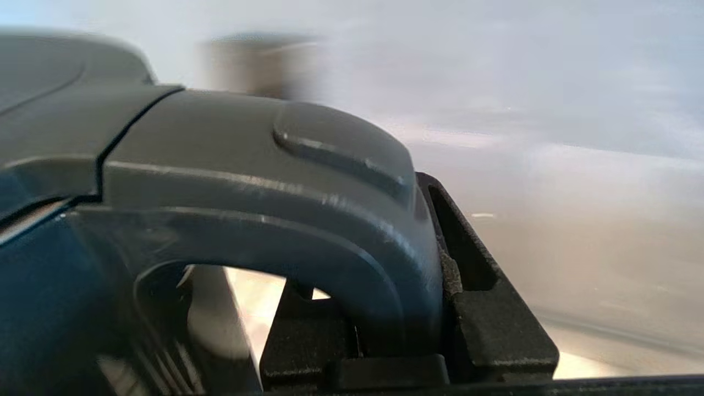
point <623, 142> depth value: 27.8 cm
distance from camera to point <519, 239>: 36.1 cm
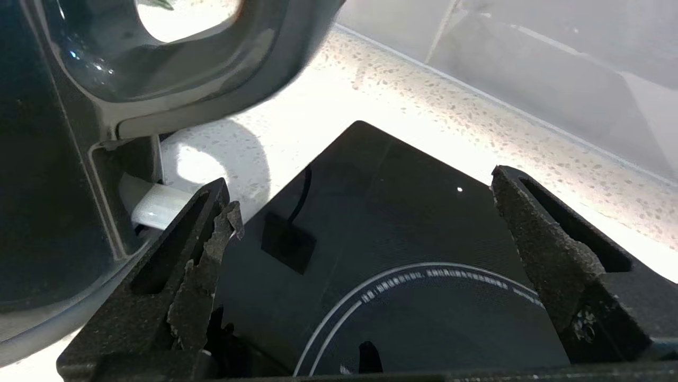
point <299, 24> depth value: 6.7 cm
distance from camera to point <559, 183>: 28.5 cm
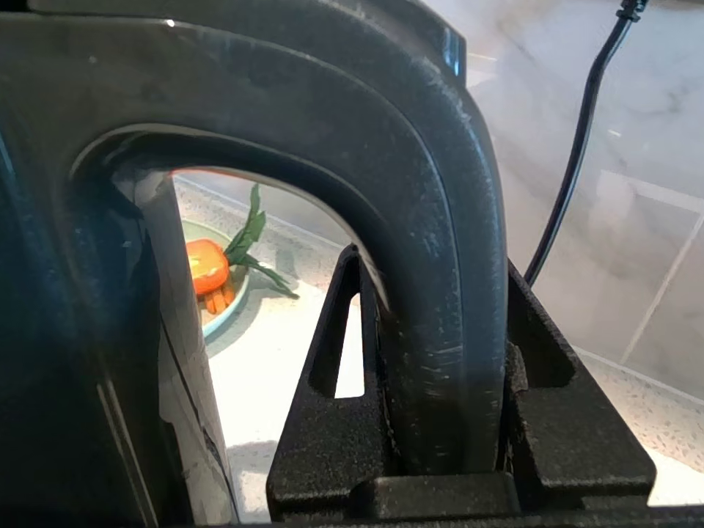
point <635, 411> depth value: 32.3 cm
distance from camera to point <540, 108>: 27.1 cm
